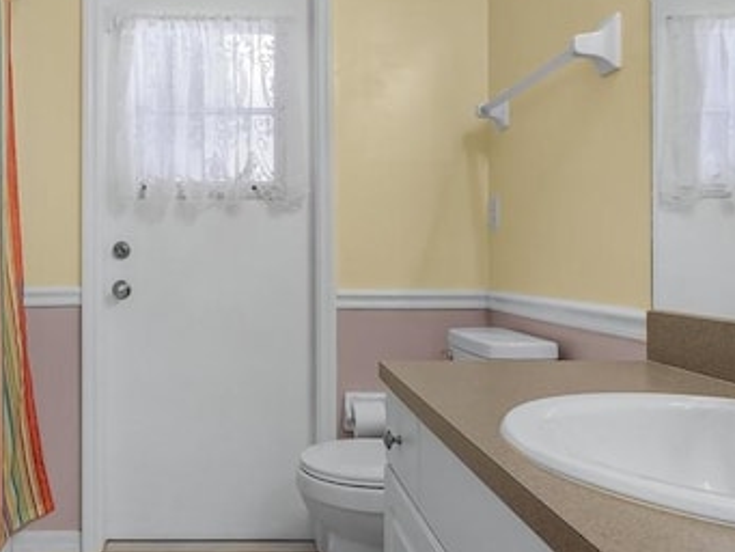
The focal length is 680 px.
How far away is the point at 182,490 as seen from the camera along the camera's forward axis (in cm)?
235

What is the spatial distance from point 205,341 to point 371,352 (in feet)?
1.90

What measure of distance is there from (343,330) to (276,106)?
31.7 inches

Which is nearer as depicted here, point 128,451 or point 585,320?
point 585,320

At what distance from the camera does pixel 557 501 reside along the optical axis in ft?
1.96

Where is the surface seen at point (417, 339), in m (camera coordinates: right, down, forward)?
(0.16, 0.22, 2.40)

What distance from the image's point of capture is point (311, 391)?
2.41 meters

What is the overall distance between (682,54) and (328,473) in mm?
1232

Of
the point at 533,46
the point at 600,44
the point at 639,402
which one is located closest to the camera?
the point at 639,402

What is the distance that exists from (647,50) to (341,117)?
1102 mm

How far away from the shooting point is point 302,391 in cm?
241

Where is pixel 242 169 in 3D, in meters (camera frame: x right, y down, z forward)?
(-0.43, -0.37, 2.29)

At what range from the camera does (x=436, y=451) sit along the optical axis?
0.96m

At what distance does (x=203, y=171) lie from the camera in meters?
2.28

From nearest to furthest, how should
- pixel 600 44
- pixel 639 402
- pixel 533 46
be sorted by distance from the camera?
1. pixel 639 402
2. pixel 600 44
3. pixel 533 46

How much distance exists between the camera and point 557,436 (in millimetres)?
830

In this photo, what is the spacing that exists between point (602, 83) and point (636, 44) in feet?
0.52

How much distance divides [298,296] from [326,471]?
29.4 inches

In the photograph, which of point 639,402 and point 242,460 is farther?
point 242,460

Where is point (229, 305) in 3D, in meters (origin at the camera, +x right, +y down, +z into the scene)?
(-0.49, 0.10, 2.37)

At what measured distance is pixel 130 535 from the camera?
7.61 feet

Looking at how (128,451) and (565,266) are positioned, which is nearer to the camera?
(565,266)

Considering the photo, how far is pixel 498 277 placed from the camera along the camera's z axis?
2327 millimetres
